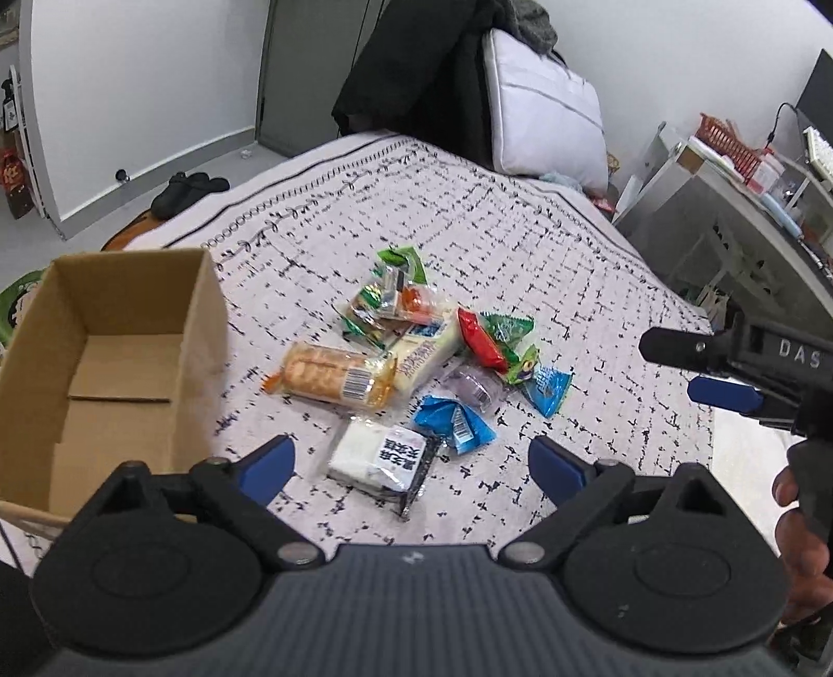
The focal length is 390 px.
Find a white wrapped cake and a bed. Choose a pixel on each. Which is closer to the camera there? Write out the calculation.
White wrapped cake: at (383, 459), depth ~ 25.6 cm
Bed: at (521, 235), depth ~ 51.7 cm
Depths: 25.6 < 51.7
Answer: white wrapped cake
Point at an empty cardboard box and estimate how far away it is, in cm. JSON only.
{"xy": [110, 365], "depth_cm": 26.5}
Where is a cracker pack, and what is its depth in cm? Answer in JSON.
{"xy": [333, 375], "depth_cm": 28.1}
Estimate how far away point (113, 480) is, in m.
0.069
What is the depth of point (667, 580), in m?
0.044
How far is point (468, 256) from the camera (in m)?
0.451
